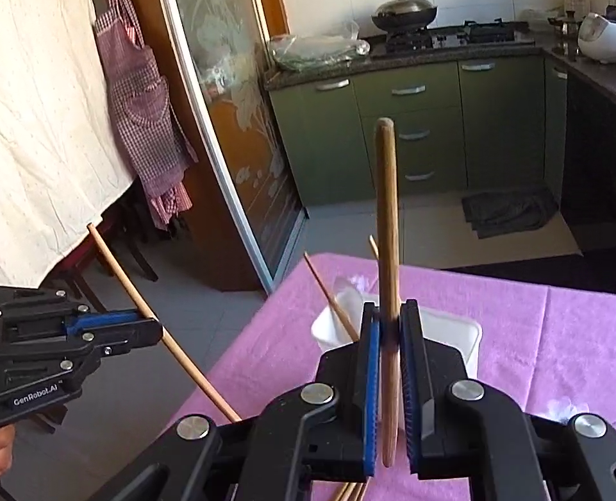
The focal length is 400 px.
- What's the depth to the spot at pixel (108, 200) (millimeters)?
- approximately 1255 millimeters
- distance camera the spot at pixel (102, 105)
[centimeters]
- approximately 120.4 centimeters
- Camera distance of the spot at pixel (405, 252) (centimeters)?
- approximately 175.8 centimeters
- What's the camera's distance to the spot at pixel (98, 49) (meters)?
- approximately 1.140 meters
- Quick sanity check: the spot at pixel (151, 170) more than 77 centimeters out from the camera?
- yep
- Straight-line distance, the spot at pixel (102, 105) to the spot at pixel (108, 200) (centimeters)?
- approximately 33.3 centimeters
